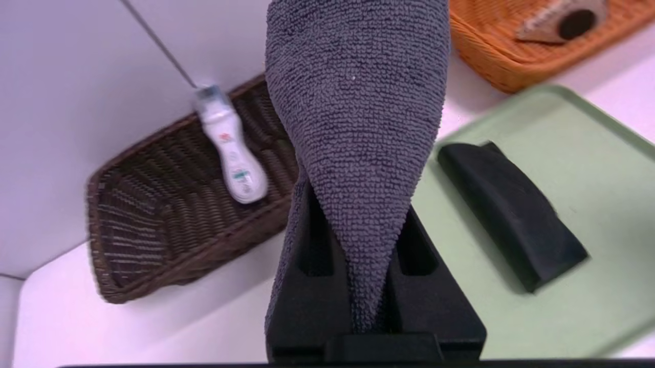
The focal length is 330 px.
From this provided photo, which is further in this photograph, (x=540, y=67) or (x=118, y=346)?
(x=118, y=346)

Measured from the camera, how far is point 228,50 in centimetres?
39.4

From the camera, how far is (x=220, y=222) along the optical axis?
0.453 m

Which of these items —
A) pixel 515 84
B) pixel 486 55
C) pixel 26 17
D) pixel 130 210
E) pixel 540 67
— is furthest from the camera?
pixel 130 210

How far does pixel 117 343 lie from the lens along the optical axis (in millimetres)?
418

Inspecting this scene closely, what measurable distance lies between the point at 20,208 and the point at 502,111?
2.119 feet

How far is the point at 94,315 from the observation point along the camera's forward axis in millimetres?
448

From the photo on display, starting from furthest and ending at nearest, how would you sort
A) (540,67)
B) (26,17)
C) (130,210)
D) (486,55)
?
(130,210), (486,55), (540,67), (26,17)

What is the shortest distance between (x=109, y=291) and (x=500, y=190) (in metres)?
0.416

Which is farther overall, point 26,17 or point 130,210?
point 130,210

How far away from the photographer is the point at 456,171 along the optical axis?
0.370 metres

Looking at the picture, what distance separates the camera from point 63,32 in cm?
31.3

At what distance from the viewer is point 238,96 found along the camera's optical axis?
429 mm

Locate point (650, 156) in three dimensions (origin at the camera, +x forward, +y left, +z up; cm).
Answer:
(35.1, -34.7, 3.2)

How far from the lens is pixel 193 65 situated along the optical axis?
389mm

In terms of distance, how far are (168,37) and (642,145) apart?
53.0 centimetres

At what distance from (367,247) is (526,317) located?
31.0 cm

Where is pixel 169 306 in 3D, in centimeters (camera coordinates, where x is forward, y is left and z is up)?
(42.4, 20.4, -15.6)

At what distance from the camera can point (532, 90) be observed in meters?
0.420

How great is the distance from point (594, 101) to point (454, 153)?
0.654ft

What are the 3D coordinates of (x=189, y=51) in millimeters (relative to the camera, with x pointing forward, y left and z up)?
(375, 157, 154)

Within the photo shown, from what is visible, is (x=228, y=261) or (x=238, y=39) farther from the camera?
(x=228, y=261)

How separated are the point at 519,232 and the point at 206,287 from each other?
36.5 centimetres
